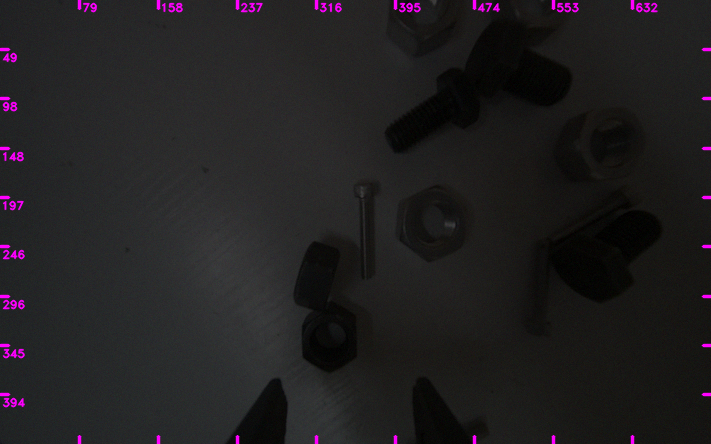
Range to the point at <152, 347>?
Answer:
approximately 4.6 inches
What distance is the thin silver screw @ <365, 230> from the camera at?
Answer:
approximately 4.4 inches
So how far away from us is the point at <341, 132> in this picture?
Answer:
approximately 4.5 inches
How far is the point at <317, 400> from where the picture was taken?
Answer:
approximately 4.6 inches
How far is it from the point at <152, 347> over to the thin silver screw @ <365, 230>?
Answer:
approximately 3.8 inches
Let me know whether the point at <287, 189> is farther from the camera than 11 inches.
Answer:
no
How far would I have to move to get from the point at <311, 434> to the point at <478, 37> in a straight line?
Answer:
approximately 6.4 inches
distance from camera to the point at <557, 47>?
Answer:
approximately 4.6 inches
